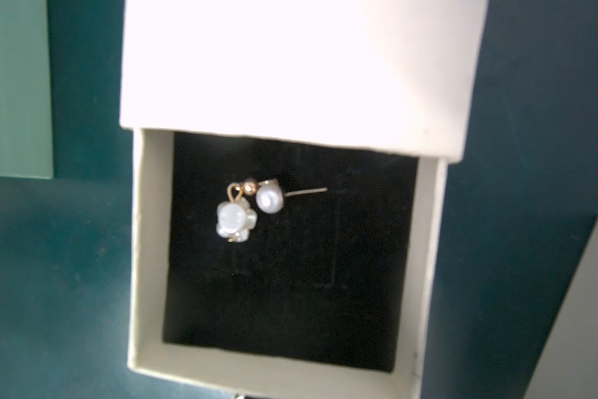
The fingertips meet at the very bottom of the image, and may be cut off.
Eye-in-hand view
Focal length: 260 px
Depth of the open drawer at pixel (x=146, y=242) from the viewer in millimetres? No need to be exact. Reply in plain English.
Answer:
About 74 mm.
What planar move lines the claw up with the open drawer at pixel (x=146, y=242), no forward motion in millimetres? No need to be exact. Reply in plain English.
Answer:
The offset is 40 mm left and 52 mm up.
